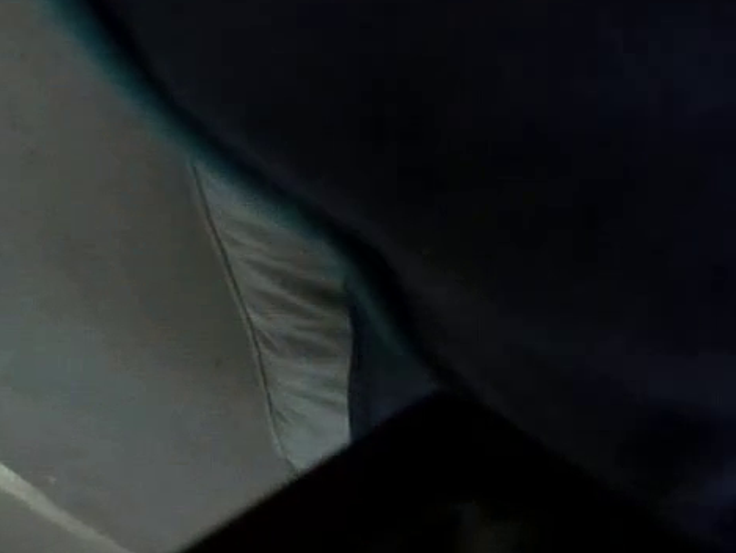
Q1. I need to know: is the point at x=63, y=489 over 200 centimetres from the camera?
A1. yes

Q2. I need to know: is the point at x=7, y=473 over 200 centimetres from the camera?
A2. yes

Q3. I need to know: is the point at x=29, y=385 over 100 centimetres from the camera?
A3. yes

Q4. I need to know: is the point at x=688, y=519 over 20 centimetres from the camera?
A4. no

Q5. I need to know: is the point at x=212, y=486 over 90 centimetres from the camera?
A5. yes

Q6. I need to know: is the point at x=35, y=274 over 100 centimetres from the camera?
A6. yes

